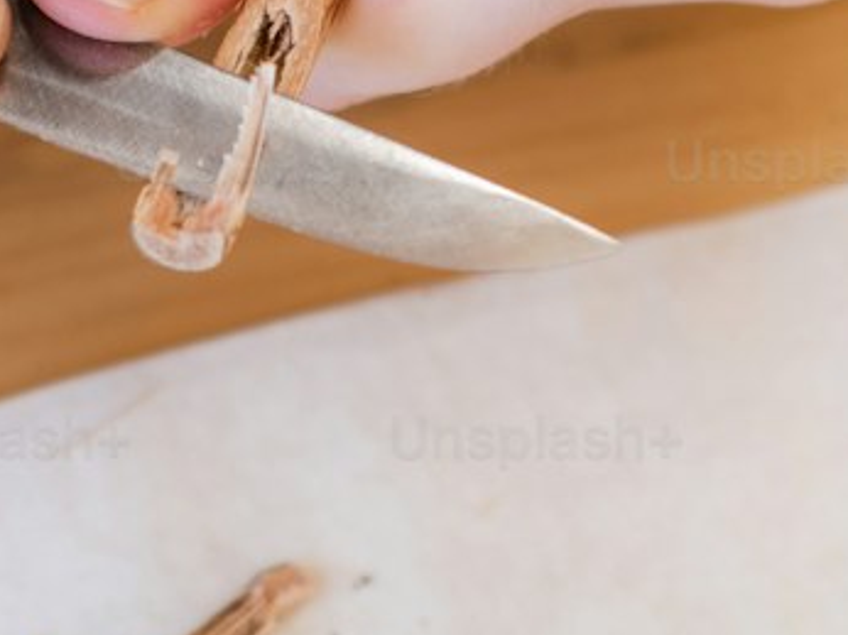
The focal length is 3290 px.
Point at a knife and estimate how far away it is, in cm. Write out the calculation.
Position in the image: (265, 116)
Opposite edges: (8, 42), (604, 234)
Size in the image = √((604 − 8)² + (234 − 42)²) = 626 px
True size ≈ 6.9 cm
Distance = focal length × true size / size in the image = 3290 × 6.9 / 626 = 36.3 cm
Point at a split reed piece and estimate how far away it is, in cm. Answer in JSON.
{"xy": [268, 57], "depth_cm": 36.2}
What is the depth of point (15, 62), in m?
0.365
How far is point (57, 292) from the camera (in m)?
0.417
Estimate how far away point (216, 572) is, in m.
0.397
